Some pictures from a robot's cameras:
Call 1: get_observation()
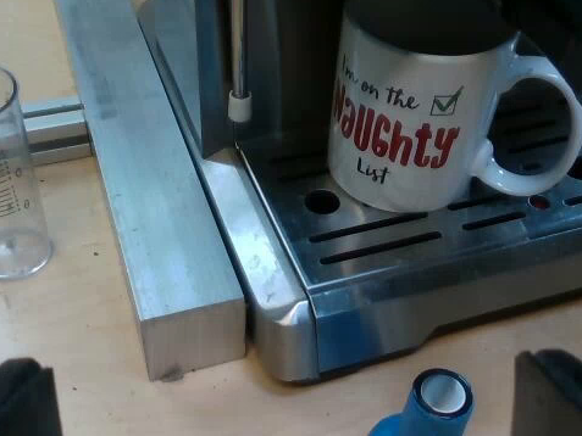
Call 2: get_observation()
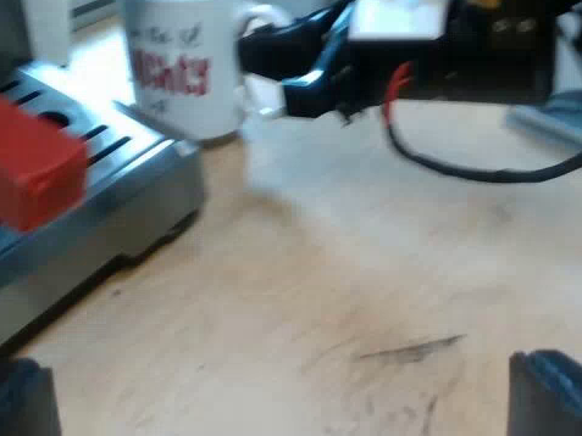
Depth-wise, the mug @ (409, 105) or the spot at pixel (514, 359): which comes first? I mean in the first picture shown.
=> mug @ (409, 105)
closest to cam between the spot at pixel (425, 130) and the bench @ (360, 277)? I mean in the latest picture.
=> bench @ (360, 277)
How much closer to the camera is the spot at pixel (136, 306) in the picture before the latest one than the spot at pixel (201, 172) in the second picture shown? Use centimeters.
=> 8
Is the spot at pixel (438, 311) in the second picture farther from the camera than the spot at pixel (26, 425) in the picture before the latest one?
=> yes
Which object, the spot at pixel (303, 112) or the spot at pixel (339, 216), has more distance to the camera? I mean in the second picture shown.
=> spot at pixel (339, 216)
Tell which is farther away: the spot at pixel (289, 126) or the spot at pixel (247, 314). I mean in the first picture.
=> spot at pixel (289, 126)
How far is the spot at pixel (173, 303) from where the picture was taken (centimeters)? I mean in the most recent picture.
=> 39
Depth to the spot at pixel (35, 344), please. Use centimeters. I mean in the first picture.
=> 39
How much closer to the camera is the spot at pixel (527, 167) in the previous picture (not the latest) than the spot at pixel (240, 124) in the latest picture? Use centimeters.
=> 10
